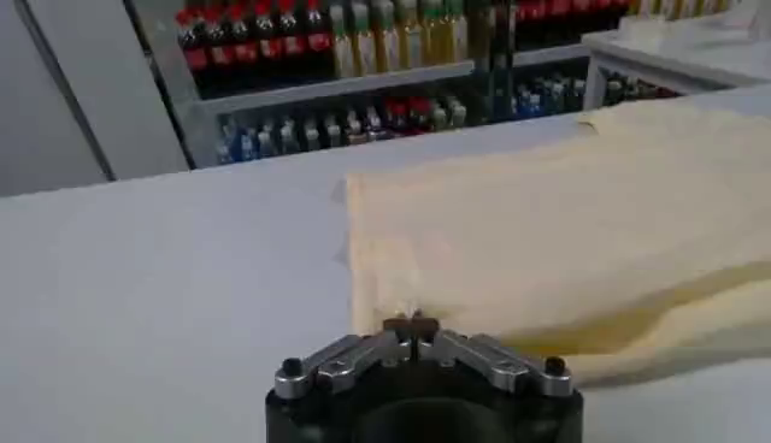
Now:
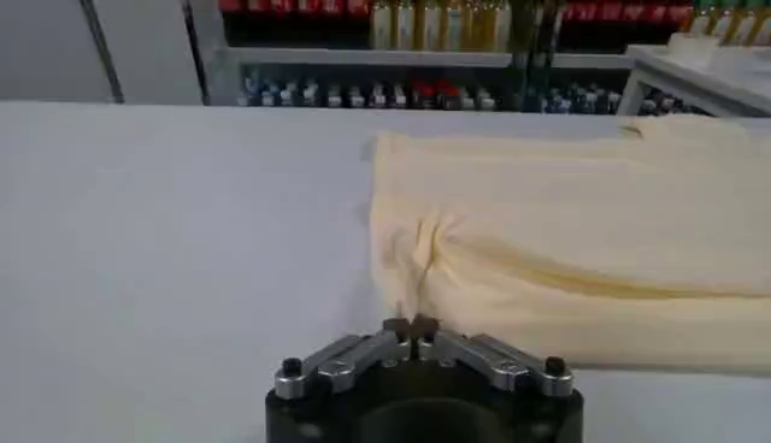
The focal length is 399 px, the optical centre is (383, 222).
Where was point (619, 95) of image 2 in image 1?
[584, 82]
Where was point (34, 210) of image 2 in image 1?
[38, 305]
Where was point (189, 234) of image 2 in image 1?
[186, 304]
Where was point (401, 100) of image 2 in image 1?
[376, 122]
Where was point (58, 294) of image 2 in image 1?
[72, 385]
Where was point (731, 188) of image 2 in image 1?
[685, 170]
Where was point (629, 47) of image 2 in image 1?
[583, 37]
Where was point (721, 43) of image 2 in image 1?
[670, 19]
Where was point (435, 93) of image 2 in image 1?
[407, 109]
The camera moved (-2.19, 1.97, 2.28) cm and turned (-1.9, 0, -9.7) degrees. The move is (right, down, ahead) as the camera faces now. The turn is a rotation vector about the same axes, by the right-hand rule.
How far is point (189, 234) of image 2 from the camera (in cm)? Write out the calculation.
Match in image 1: (186, 304)
Lens distortion: small
With the camera's turn undone = (186, 304) rotated by (1.9, 0, 9.7) degrees = (177, 256)
Parallax in y = 256 − 234 = 22 px
Pixels from centre = 256 − 222 = 34 px
Depth = (focal length × move down − pixels from centre × move ahead) ÷ parallax = (399 × 1.97 − 34 × 2.28) ÷ 22 = (786.03 − 77.52) ÷ 22 = 708.51 ÷ 22 = 32.2 cm
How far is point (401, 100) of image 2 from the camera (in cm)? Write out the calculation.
Match in image 1: (376, 122)
Lens distortion: small
With the camera's turn undone = (376, 122) rotated by (1.9, 0, 9.7) degrees = (394, 108)
Parallax in y = 108 − 100 = 8 px, too small to triangulate
Depth ≈ 126.1 cm
